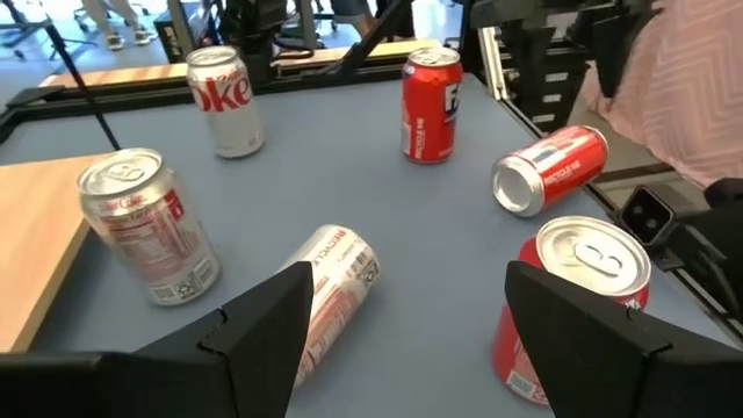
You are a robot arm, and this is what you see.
Query: If the frame were rotated by two half-turns, where would the silver-red can seen at column 550, row 167 sit relative to the silver can seen at column 217, row 70, right or left? Return JSON.
Result: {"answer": "right"}
Query: If a banner gradually covered the image from the bottom up, which of the silver-and-red can seen at column 141, row 215 or the silver can seen at column 217, row 70 would be hidden first? Return JSON.
Result: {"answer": "the silver-and-red can"}
Query: If this photo were rotated a quarter turn clockwise, which part would the silver-and-red can seen at column 141, row 215 end up in, top or bottom? Return JSON.
Result: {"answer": "top"}
Query: Were the wrist camera rolled upside down about its lens axis, would the silver-red can seen at column 550, row 167 show up to the right or left of the silver-and-red can seen at column 141, row 215? Return JSON.
Result: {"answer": "left"}
Query: If the robot turned its wrist camera as little as possible so that the silver can seen at column 217, row 70 just slipped out of view, would it turn left or right? Return JSON.
Result: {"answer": "right"}
